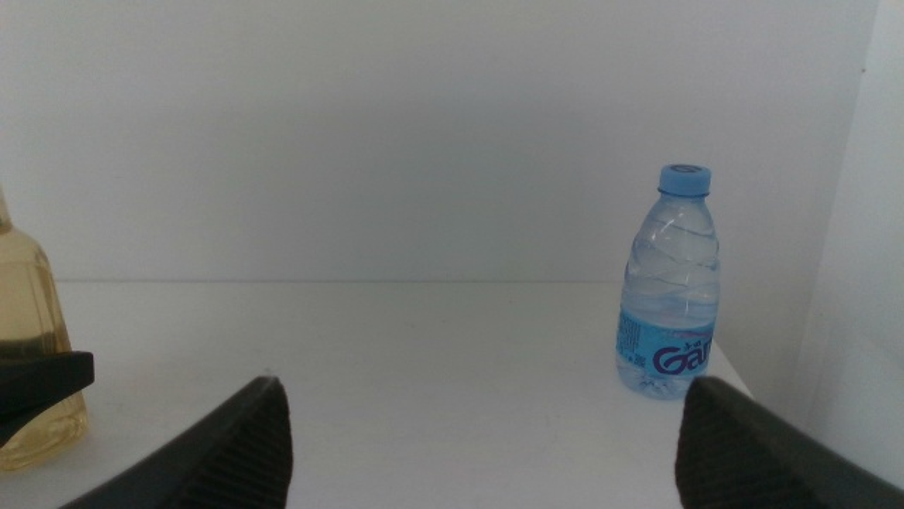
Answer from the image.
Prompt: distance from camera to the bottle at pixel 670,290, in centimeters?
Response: 43.7 centimeters

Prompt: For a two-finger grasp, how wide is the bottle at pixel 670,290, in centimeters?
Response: 6.3 centimeters

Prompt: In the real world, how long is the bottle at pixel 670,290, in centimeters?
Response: 16.6 centimeters

